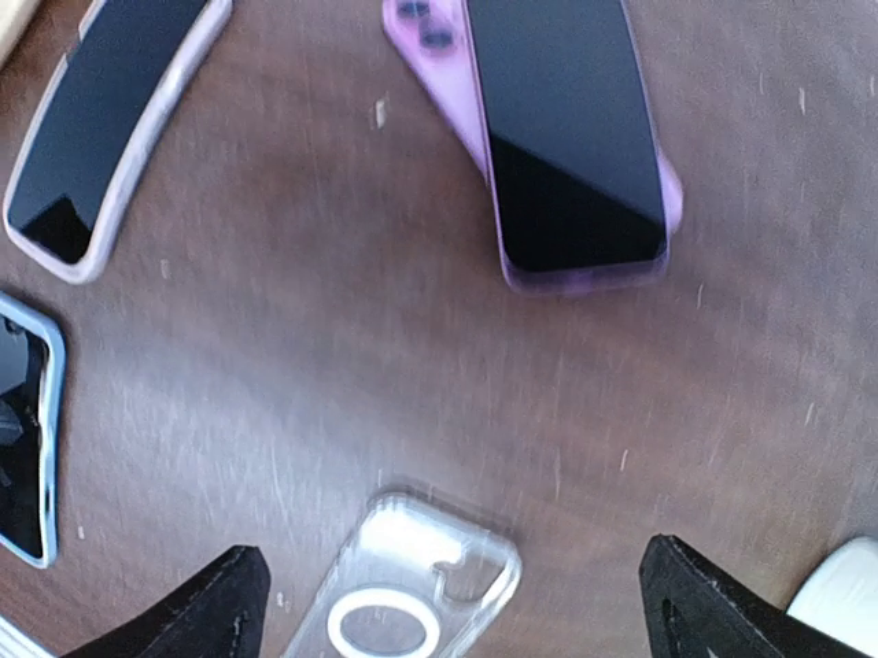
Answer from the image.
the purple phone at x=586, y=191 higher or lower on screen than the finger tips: Higher.
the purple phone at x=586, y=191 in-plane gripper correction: 5.4 cm to the right / 6.6 cm up.
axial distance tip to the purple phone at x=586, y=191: 11.9 cm.
